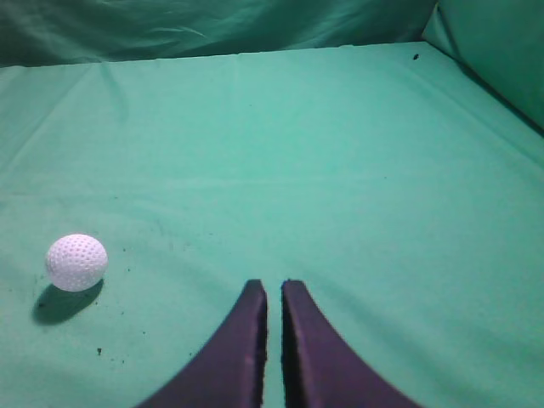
In the gripper's forward direction, the gap from the tips to the ball near (76,259) measures 13.2 cm.
Relative to the jaws, the side-to-side position of the ball near (76,259) is 12.3 cm to the left.
